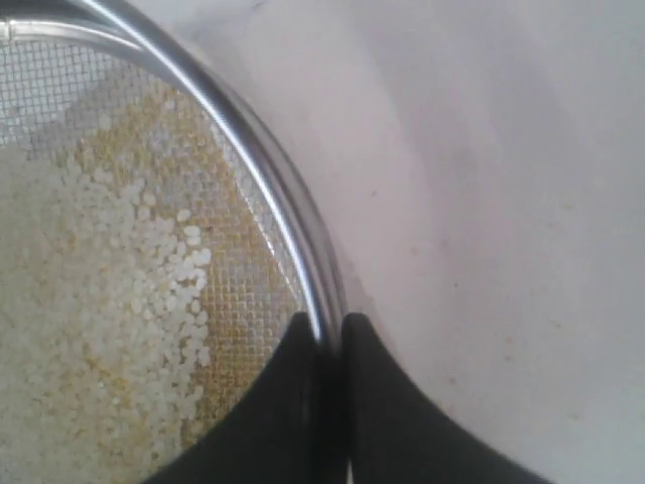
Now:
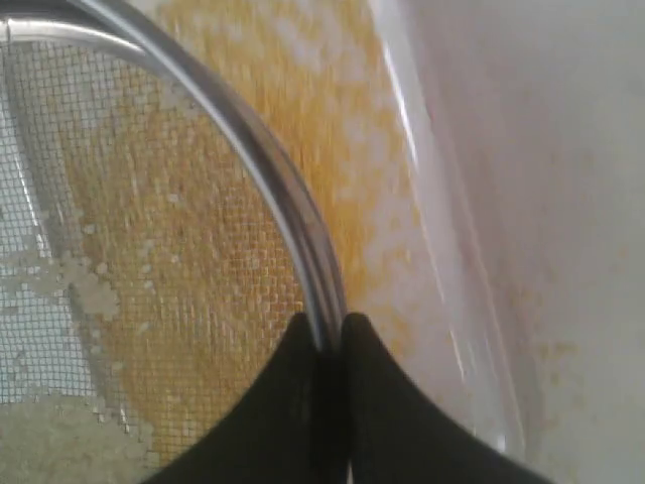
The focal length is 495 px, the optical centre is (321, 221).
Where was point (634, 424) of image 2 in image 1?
out of view
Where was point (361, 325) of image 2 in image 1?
on the gripper
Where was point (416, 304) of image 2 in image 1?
hidden
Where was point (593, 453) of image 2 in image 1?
out of view
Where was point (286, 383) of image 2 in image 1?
on the gripper
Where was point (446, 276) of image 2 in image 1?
hidden
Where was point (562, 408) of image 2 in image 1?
out of view
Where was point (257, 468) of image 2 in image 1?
on the gripper
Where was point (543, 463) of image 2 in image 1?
out of view
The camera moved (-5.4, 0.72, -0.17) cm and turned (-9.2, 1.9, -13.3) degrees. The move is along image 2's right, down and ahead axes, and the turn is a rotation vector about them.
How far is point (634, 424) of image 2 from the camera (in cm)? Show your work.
Match in image 1: out of view, so can't triangulate
Depth ≈ 18.4 cm
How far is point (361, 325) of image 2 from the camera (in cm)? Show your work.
Match in image 1: it moves with the camera, so can't triangulate
Depth ≈ 10.8 cm
